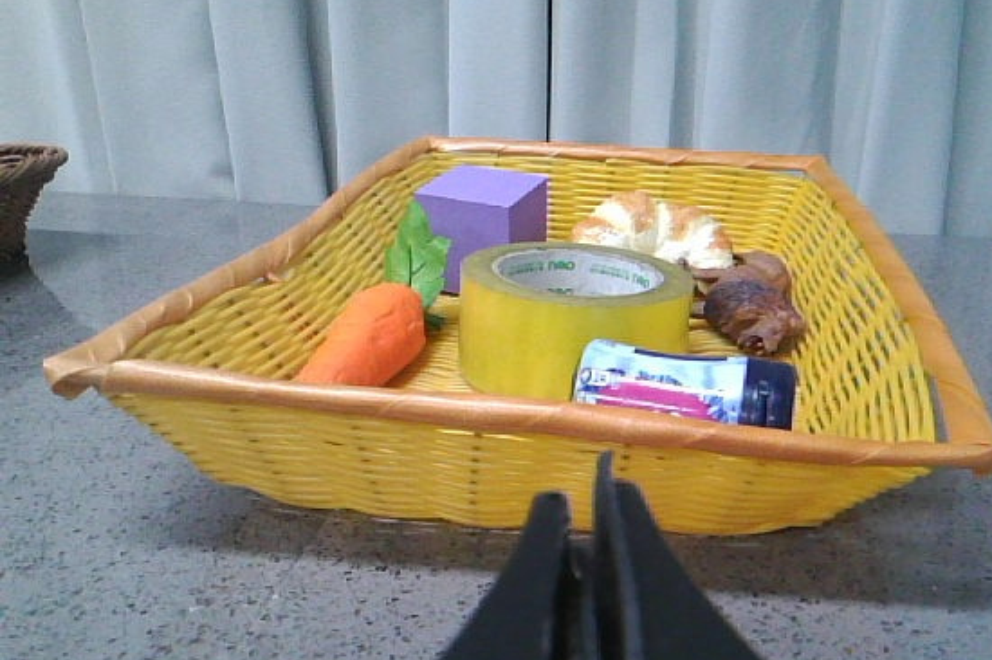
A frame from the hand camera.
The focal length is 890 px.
[request] What's the remaining forward stroke to the yellow basket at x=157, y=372, in mm?
[reply] roughly 147 mm
[request] What's the forward offset of the toy carrot from the fingertips along the tool axis, in mm?
[reply] roughly 266 mm
[request] Lateral offset, tool tip to the yellow basket, in mm?
[reply] left 128 mm
